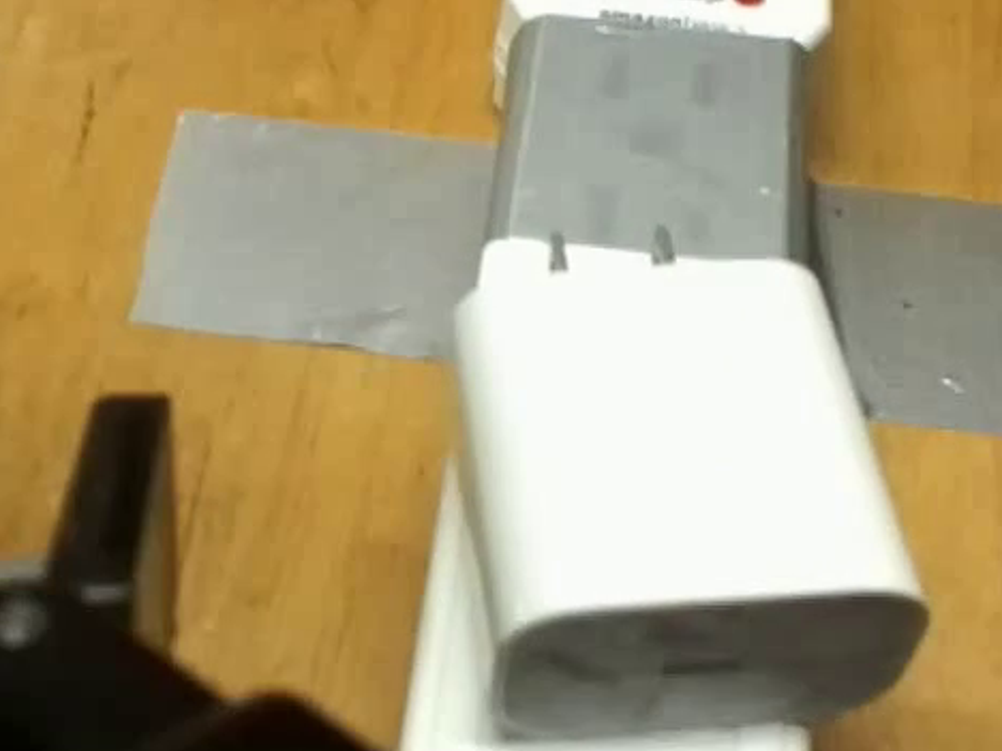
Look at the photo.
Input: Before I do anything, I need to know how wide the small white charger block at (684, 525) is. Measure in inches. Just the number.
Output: 1.7
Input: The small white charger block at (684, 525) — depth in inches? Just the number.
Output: 6.4
